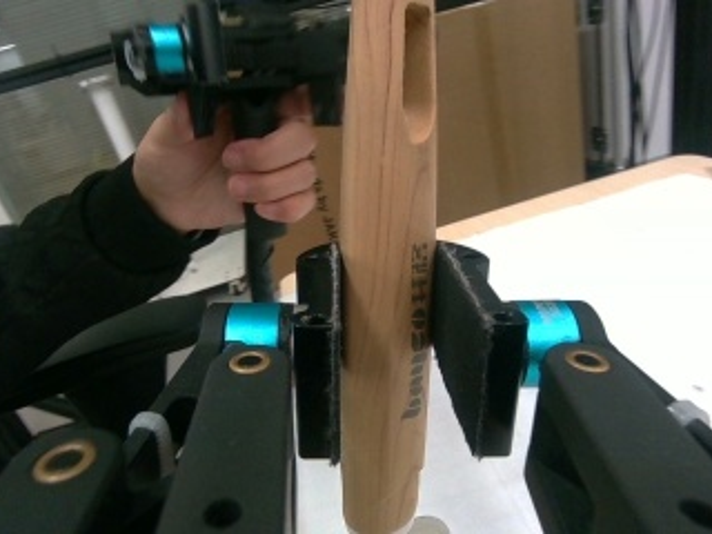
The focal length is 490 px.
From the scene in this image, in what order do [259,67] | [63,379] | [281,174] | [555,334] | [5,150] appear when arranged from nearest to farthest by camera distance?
[555,334] → [259,67] → [281,174] → [63,379] → [5,150]

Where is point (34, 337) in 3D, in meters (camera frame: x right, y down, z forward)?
(-0.245, 0.053, 0.357)

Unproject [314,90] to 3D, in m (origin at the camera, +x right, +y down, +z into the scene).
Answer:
(-0.021, -0.089, 0.242)

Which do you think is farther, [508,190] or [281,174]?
[508,190]

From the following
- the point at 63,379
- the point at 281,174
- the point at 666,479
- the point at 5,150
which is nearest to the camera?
the point at 666,479

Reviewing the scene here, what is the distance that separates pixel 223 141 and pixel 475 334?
243mm

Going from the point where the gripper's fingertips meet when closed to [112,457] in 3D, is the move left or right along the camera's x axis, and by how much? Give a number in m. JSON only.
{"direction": "left", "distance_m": 0.031}

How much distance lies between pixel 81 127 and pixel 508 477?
238.4 cm

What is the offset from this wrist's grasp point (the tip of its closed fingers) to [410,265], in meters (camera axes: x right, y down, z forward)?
(0.005, -0.007, -0.028)

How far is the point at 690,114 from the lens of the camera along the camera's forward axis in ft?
4.178

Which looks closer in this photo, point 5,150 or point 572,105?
point 572,105

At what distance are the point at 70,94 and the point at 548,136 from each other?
202.3 centimetres

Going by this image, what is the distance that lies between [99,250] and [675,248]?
1.586 ft

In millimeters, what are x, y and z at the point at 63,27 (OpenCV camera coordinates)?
(-1320, -1080, 2114)

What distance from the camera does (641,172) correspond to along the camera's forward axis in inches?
26.20

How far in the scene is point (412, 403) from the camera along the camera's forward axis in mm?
98

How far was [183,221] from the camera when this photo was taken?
31.3 centimetres

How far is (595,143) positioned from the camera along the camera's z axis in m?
2.087

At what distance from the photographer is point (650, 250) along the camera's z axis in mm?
457

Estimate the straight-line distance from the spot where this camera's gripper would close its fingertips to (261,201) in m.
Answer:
0.180

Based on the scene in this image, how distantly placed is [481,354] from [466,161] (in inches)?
75.62

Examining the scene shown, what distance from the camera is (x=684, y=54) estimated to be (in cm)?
123.6

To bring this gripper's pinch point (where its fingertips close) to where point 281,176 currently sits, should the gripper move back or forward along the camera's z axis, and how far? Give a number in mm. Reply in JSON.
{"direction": "forward", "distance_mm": 159}

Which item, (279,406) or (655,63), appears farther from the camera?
(655,63)

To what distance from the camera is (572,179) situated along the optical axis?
80.53 inches

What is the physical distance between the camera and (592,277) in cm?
44.0

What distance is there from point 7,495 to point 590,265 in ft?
1.590
